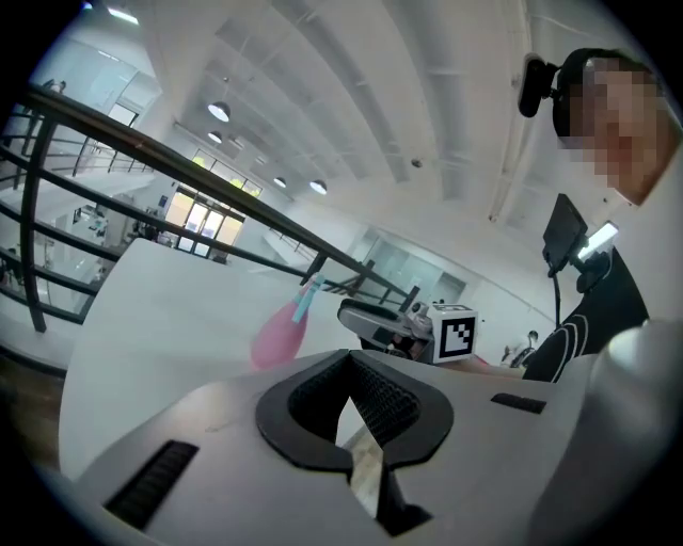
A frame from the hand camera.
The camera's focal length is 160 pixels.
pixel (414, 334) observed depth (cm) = 21.6
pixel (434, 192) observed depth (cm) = 390.2
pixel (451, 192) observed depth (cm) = 347.2
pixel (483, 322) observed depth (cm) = 281.7
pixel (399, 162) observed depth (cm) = 378.5
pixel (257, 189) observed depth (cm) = 668.1
